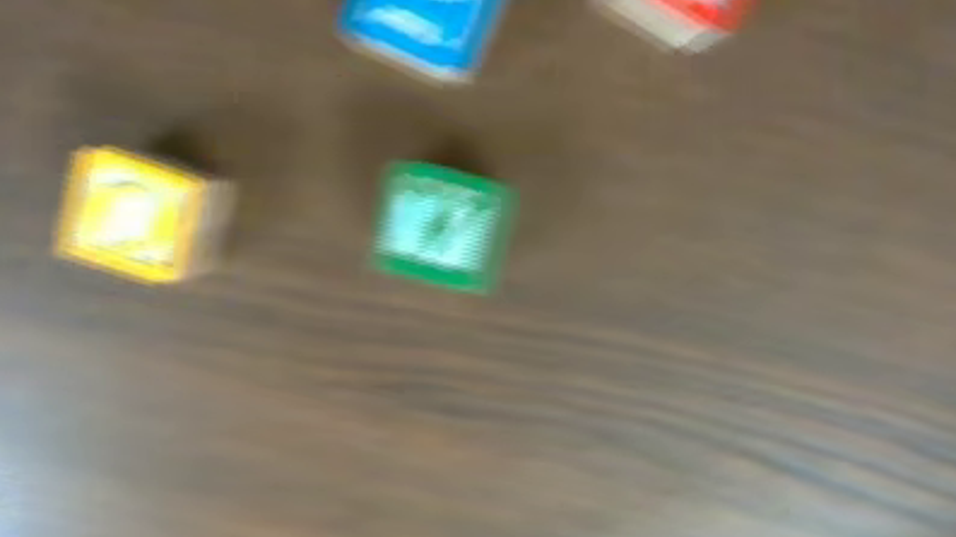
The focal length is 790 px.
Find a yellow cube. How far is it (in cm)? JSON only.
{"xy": [148, 210], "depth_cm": 21.5}
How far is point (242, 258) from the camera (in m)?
0.25
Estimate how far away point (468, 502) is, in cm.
26.4
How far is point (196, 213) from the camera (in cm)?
22.0
